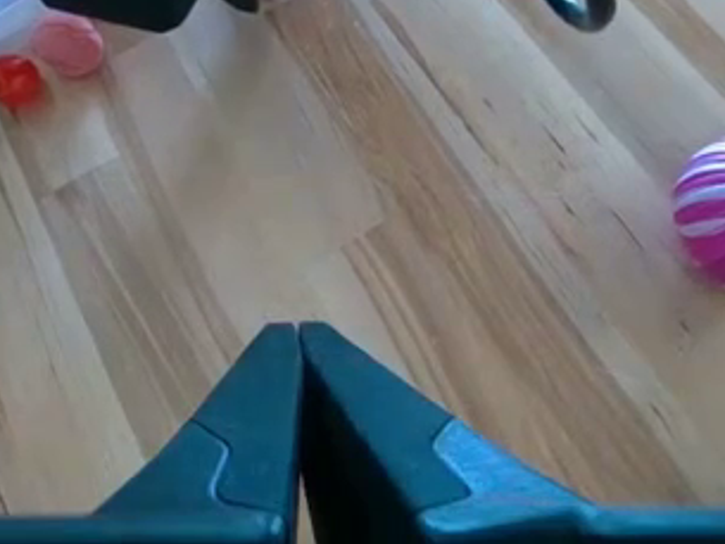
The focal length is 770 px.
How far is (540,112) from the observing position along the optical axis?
1.110 feet

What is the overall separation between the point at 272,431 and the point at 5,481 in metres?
0.26

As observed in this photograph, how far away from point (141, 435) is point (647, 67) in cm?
25.8

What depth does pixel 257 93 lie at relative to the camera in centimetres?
34.4

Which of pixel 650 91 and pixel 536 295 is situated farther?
pixel 650 91

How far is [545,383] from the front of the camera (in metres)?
0.30

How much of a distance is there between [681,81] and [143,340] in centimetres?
24.6

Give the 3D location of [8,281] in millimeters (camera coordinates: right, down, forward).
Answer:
(-154, 5, 316)

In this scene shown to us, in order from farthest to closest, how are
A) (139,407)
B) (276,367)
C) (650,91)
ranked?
(650,91)
(139,407)
(276,367)

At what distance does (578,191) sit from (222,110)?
0.505 ft

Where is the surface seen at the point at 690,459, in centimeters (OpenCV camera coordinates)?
(10.9, 6.3, 29.1)

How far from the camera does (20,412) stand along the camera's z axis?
11.68 inches

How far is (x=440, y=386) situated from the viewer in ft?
0.98

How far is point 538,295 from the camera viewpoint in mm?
311

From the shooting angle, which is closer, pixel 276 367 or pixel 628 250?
pixel 276 367

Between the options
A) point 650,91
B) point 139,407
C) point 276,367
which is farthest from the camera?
point 650,91

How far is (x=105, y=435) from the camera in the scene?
294mm

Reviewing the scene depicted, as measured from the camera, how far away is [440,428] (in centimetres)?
7.7

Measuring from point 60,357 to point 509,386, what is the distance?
6.93 inches

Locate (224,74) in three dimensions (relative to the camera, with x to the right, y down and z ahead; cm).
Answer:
(-6.4, -9.1, 34.8)

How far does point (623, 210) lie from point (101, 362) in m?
0.22

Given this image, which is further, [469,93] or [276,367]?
[469,93]

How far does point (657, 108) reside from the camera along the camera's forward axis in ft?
1.11
